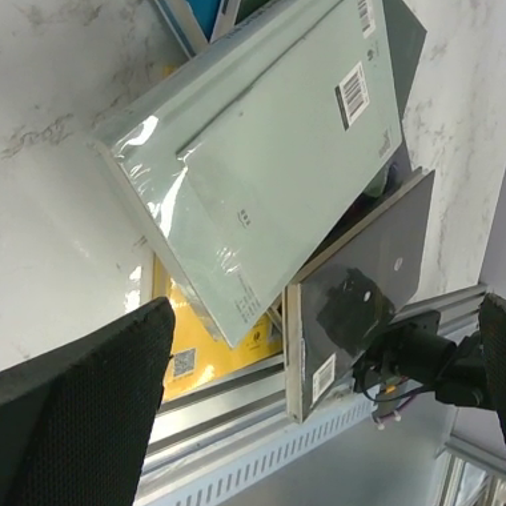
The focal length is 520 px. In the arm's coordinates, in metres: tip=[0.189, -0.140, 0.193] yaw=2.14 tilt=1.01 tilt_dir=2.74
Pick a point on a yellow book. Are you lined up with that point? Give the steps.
Yellow book: pixel (203, 360)
Where the gripper would land if lowered vertically: (19, 195)
Gap right in the picture: about 0.090 m
Gap up in the picture: about -0.141 m
Picture right, in the arm's axes = (cos(yaw), sin(yaw)) = (cos(2.14), sin(2.14)) = (-0.539, 0.842)
Picture up, in the arm's axes = (-sin(yaw), cos(yaw)) = (-0.842, -0.539)
Move = gap right * picture right + gap up * picture up = 0.090 * (-0.539, 0.842) + (-0.141) * (-0.842, -0.539) = (0.070, 0.152) m
New position = tip + move = (0.189, -0.140) + (0.070, 0.152) = (0.259, 0.012) m
Distance to move = sqrt(0.070^2 + 0.152^2) = 0.167 m
Lined up (within 0.02 m)? 0.167 >= 0.02, so no
